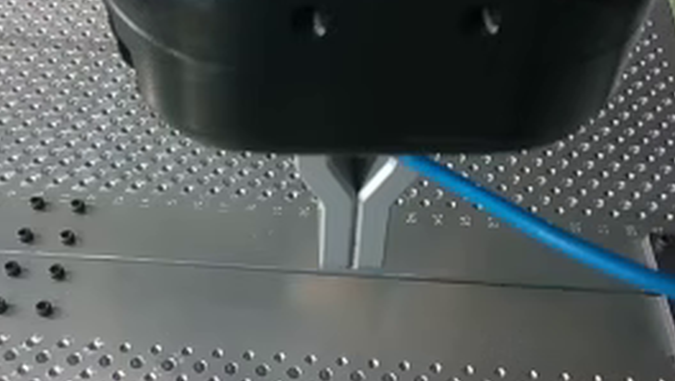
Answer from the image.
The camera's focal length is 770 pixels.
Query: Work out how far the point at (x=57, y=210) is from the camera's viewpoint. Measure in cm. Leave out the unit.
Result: 56.2
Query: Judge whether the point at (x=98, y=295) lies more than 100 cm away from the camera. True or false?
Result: False.
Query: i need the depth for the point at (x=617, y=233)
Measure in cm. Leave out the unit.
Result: 58.2
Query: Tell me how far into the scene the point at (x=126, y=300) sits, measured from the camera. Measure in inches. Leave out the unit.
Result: 20.2
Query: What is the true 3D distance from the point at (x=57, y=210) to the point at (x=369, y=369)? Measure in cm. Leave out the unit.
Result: 25.6
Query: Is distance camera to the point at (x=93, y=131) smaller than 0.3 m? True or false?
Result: False.
